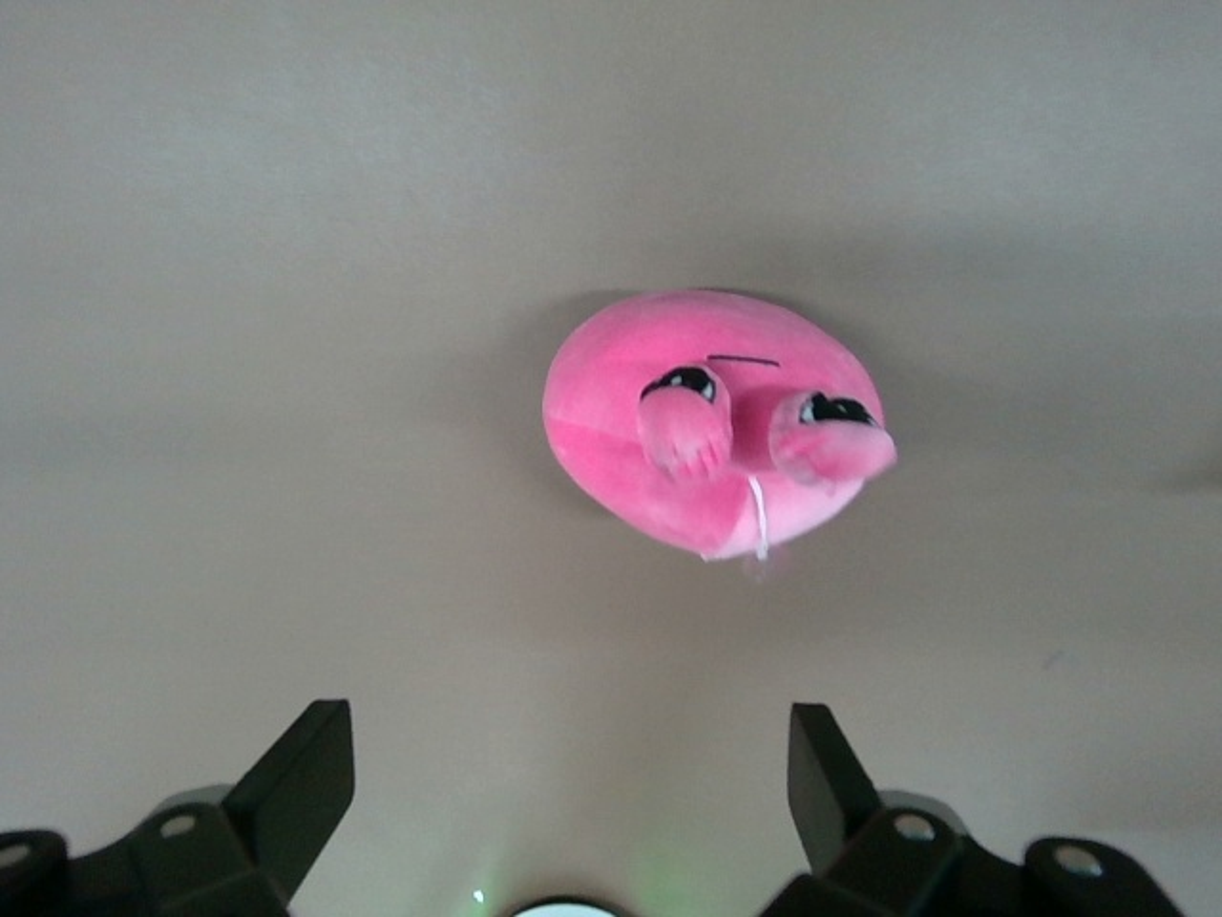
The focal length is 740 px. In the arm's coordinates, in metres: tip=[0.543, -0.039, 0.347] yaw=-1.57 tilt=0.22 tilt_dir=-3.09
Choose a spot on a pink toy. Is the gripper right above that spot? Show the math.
Pink toy: at (707, 411)
Going straight down, the gripper lands at: (591, 445)
Offset right in the image ≈ 0.050 m
Offset up in the image ≈ 0.037 m
Image right, in the arm's axes = (cos(yaw), sin(yaw)) = (cos(-1.57), sin(-1.57)) = (0.001, -1.000)
Image up, in the arm's axes = (-sin(yaw), cos(yaw)) = (1.000, 0.001)
Move = offset right · image right + offset up · image up = 0.050 · (0.001, -1.000) + 0.037 · (1.000, 0.001) = (0.037, -0.050) m
New position = tip + move = (0.543, -0.039) + (0.037, -0.050) = (0.580, -0.089) m
Distance to move = √(0.037² + (-0.050)²) = 0.062 m
Lined up (within 0.02 m)? 0.062 ≥ 0.02, so no
